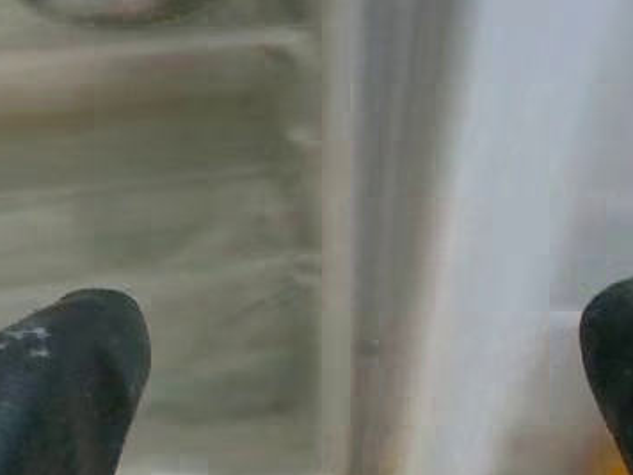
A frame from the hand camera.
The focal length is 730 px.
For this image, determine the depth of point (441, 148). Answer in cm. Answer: 32 centimeters
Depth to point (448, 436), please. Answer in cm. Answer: 38 centimeters
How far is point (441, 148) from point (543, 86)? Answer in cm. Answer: 9 centimeters
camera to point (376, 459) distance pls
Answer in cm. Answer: 52 centimeters
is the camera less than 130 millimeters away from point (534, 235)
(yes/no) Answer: No
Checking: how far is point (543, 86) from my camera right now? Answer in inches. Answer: 9 inches
